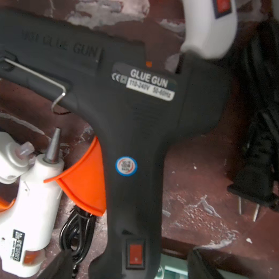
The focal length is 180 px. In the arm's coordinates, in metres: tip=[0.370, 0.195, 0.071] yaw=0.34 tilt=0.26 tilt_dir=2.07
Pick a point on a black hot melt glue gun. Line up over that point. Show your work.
Black hot melt glue gun: pixel (127, 111)
Going straight down, the gripper lands at: (129, 256)
Gap right in the image ≈ -0.003 m
Gap up in the image ≈ 0.072 m
Image right, in the arm's axes = (cos(yaw), sin(yaw)) = (cos(0.34), sin(0.34)) = (0.943, 0.333)
Image up, in the arm's axes = (-sin(yaw), cos(yaw)) = (-0.333, 0.943)
Move = gap right × image right + gap up × image up = -0.003 × (0.943, 0.333) + 0.072 × (-0.333, 0.943) = (-0.027, 0.067) m
New position = tip + move = (0.370, 0.195) + (-0.027, 0.067) = (0.343, 0.262) m
Length of the move = √((-0.027)² + 0.067²) = 0.072 m
Lined up before moving (within 0.02 m)? 0.072 ≥ 0.02, so no
